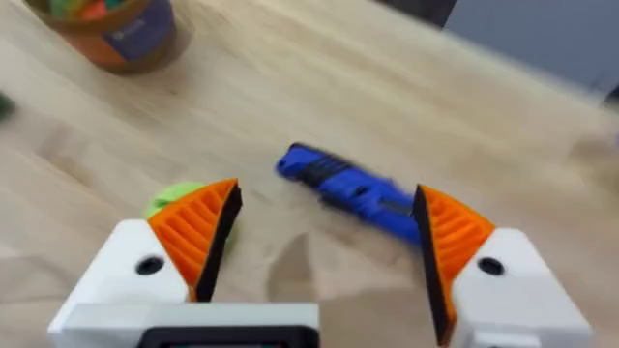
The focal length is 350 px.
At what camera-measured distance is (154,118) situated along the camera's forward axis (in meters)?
0.444

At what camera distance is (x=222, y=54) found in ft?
1.561

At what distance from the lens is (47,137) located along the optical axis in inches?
17.47

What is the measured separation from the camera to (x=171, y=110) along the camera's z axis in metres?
0.447

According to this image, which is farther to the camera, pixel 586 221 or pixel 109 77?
pixel 109 77

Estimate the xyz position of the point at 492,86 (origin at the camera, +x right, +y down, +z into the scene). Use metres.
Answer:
(0.219, -0.101, 0.432)

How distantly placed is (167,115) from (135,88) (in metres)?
0.066

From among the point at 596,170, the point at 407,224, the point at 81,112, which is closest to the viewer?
the point at 407,224

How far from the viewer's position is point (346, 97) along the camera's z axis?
43.9 cm

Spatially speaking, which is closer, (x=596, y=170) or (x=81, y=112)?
(x=596, y=170)

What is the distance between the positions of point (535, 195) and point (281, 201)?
272mm

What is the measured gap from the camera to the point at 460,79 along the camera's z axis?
0.439m

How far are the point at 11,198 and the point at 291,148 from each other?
13.40 inches

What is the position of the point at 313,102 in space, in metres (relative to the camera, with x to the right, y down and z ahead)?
(0.000, -0.082, 0.439)

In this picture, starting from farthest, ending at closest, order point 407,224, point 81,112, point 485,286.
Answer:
point 81,112
point 407,224
point 485,286

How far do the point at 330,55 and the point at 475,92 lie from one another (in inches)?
7.36

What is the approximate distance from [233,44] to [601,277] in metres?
0.494

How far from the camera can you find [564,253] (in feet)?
1.151

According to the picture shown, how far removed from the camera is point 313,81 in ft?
1.478

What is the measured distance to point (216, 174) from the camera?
0.411 meters

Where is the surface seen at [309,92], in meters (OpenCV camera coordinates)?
(-0.006, -0.097, 0.445)

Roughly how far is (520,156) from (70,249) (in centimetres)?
51.2
